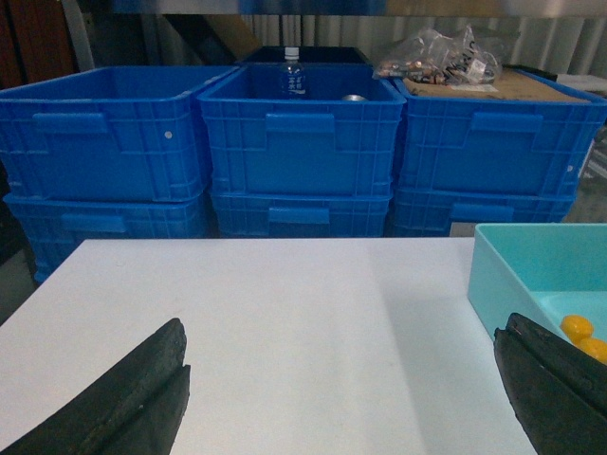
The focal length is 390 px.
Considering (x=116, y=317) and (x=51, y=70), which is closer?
(x=116, y=317)

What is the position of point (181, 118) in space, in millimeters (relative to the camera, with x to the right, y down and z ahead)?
(-188, -170, 549)

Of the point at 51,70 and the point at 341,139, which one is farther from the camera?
the point at 51,70

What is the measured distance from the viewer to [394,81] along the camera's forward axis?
73.8cm

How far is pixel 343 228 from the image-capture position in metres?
0.667

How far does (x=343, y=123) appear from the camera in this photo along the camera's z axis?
574mm

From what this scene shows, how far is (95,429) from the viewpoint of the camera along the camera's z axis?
0.064 meters

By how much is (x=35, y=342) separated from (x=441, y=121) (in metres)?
0.624

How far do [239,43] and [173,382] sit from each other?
150.0 centimetres

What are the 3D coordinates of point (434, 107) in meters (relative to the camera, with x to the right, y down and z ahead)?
(0.191, -0.203, 0.599)

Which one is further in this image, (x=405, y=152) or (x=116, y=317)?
(x=405, y=152)

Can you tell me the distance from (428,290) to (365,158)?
9.04 inches

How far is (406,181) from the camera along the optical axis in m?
0.666

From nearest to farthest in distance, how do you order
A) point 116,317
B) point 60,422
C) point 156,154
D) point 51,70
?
point 60,422 → point 116,317 → point 156,154 → point 51,70

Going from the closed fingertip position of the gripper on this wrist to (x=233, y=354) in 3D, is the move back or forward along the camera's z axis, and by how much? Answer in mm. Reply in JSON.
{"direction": "forward", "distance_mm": 311}

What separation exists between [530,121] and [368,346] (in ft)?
1.427

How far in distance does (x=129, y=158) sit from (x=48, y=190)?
155 millimetres

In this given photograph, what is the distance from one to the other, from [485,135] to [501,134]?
0.025m

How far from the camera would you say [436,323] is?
453mm

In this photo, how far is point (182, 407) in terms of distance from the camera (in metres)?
0.097

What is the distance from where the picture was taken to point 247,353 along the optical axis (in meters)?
0.413

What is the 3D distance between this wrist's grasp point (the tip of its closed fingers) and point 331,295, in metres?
0.403

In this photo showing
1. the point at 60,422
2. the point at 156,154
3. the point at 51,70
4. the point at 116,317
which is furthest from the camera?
the point at 51,70

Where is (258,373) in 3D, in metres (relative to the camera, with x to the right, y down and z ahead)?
(-0.055, 0.139, 0.389)

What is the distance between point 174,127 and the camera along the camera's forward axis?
54.3 centimetres

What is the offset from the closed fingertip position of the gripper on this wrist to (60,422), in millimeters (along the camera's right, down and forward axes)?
(-52, 9, -35)

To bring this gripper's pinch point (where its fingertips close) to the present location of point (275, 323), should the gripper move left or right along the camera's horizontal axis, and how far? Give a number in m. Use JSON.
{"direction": "left", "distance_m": 0.053}
